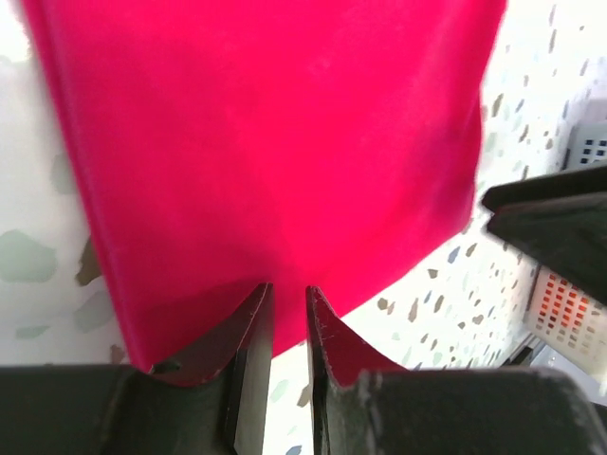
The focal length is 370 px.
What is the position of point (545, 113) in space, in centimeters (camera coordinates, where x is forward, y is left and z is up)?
(35.5, -22.9, 11.4)

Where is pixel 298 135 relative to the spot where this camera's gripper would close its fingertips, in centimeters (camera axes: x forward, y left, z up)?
(0.4, -0.3, 6.4)

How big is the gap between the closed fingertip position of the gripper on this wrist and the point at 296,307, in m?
0.033

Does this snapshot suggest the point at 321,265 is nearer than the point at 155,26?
No

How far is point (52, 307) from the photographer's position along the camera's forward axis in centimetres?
11.4

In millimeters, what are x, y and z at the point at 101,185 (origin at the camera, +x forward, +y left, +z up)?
(108, 61, 13)

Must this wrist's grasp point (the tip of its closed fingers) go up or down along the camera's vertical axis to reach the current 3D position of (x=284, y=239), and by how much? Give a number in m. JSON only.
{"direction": "up", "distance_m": 0.021}

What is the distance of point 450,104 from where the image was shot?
0.728 feet

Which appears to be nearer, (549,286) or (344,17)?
(344,17)

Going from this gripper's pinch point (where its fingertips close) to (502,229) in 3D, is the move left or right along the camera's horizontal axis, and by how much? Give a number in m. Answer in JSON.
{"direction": "right", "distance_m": 0.096}

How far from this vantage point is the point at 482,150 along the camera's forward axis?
28.3 centimetres

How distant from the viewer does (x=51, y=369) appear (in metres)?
0.034

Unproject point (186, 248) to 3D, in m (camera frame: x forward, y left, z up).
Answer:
(0.131, 0.044, -0.006)

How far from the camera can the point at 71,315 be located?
0.386 ft

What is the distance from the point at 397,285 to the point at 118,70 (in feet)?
0.670

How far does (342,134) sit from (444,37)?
0.090 meters

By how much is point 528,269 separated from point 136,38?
1.614 feet

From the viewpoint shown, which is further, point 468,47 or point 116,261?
point 468,47

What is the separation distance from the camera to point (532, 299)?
0.495 m

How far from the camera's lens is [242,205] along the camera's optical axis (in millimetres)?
142

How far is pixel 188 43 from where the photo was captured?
11.4cm

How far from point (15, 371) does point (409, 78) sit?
0.644 ft

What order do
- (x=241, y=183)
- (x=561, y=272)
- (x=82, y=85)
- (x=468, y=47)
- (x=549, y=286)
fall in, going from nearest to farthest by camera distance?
(x=82, y=85)
(x=241, y=183)
(x=561, y=272)
(x=468, y=47)
(x=549, y=286)

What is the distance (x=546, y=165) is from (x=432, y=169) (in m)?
0.254

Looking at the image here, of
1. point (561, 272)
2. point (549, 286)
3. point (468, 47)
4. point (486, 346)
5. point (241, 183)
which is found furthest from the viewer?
point (549, 286)

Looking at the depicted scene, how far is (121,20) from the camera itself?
10.0cm

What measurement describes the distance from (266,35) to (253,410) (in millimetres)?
120
